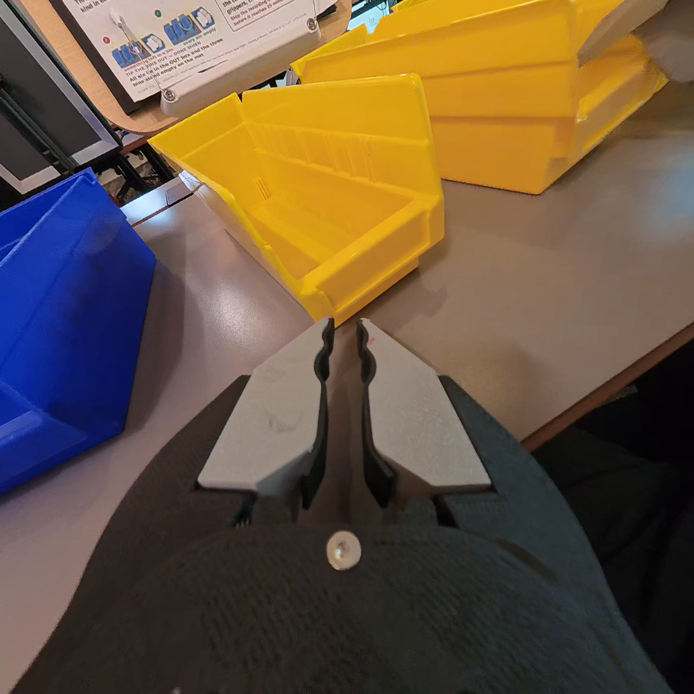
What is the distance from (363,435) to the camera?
0.258 ft

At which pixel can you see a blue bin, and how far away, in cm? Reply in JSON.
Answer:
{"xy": [67, 300], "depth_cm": 19.6}

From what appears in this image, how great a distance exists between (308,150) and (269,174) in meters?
0.13

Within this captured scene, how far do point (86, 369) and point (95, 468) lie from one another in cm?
6.4

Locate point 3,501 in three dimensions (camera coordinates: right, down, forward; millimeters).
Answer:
(-229, 103, 194)

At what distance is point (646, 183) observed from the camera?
0.619 feet

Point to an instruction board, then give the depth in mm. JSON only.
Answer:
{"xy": [188, 48], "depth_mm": 333}

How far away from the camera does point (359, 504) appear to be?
12.7 cm

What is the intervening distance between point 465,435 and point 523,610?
3.6 centimetres

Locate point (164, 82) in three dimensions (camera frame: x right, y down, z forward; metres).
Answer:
(-0.205, -0.296, 0.326)

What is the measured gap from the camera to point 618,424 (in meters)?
0.31

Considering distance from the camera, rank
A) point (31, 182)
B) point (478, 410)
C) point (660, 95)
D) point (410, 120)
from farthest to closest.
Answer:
point (31, 182) > point (660, 95) > point (410, 120) > point (478, 410)

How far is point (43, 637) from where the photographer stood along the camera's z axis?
134 mm

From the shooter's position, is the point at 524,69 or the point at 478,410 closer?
the point at 478,410

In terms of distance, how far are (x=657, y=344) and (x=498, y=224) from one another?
0.403ft

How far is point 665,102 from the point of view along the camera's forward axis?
236 millimetres

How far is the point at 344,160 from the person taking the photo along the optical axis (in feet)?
0.68

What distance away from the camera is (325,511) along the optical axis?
0.13m

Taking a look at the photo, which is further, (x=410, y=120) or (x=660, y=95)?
(x=660, y=95)
